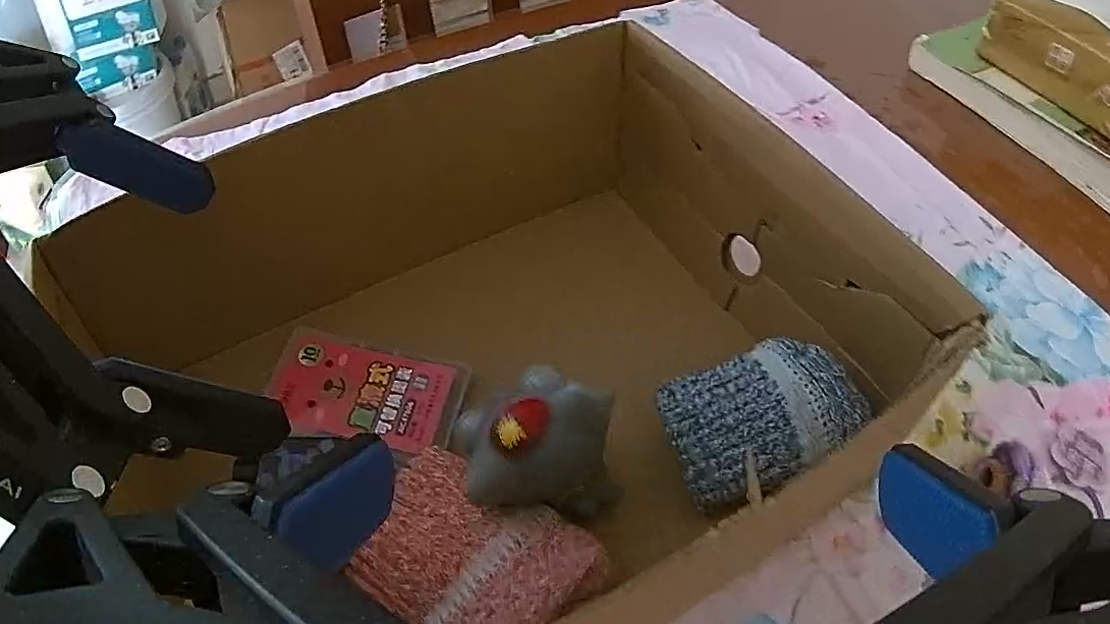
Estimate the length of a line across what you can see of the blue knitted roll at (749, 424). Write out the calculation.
Physical span ≈ 7.8 cm
Opposite edges: (677, 456), (854, 379)
Span in pixels = √((854 − 677)² + (456 − 379)²) = 193 px
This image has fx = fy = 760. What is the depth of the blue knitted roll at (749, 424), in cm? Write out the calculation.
Distance from the camera = focal length × physical span / span in pixels = 760 × 7.8 / 193 = 30.7 cm
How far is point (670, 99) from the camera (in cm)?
34.2
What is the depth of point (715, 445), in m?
0.28
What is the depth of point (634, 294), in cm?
37.1
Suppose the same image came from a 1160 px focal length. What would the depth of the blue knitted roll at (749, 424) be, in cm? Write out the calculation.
Distance from the camera = focal length × physical span / span in pixels = 1160 × 7.8 / 193 = 46.9 cm
